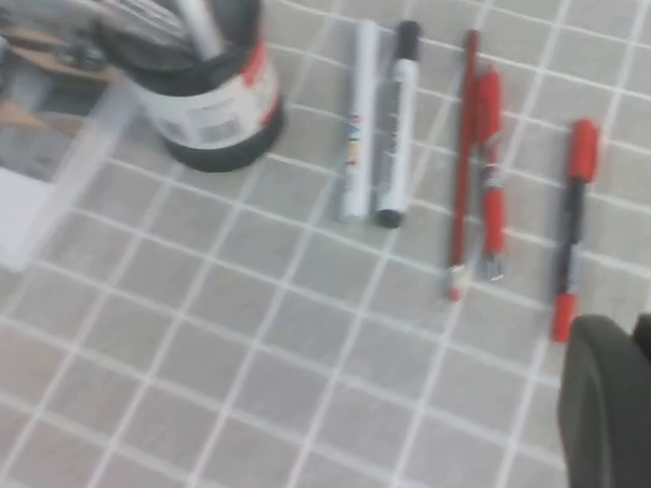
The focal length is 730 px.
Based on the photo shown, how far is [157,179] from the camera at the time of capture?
457mm

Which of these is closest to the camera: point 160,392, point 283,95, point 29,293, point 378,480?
point 378,480

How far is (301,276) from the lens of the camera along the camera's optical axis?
42.0 cm

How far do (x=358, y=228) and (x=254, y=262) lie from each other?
0.064 metres

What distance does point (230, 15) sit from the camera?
41.2 centimetres

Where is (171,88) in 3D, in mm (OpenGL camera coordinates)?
(-79, 80, -379)

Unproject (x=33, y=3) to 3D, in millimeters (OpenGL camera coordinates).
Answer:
(-198, 164, -505)

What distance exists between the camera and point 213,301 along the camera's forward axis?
0.419 meters

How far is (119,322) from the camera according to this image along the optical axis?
0.419 m

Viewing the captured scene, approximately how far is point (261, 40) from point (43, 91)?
0.523 feet

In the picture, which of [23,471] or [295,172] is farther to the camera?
[295,172]

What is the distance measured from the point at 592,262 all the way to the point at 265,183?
7.68 inches

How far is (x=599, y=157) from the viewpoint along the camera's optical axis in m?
0.433

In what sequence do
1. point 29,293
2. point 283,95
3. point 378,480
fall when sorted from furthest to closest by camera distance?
point 283,95
point 29,293
point 378,480

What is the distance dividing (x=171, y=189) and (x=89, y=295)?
0.080 meters

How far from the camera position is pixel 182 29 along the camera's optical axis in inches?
16.19

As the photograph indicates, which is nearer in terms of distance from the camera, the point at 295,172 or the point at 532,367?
the point at 532,367

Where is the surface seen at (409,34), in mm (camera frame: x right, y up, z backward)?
(54, 136, -473)

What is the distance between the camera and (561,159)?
0.436 m

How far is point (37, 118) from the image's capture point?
462 mm

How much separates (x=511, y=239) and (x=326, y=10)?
0.679ft

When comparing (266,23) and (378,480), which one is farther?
(266,23)

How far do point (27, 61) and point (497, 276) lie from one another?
12.93 inches
